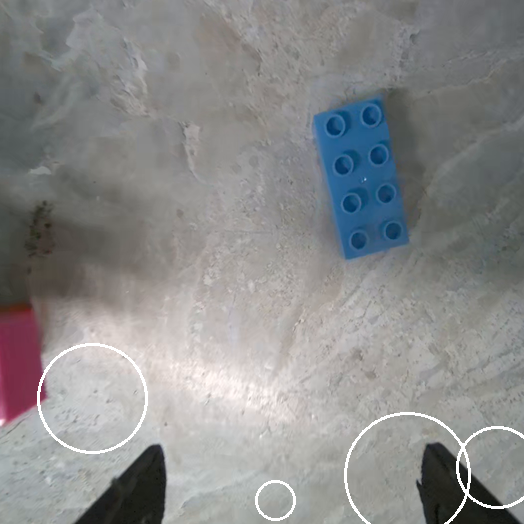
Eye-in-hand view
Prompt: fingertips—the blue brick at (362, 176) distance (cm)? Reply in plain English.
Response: The blue brick at (362, 176) is 11.0 cm away.

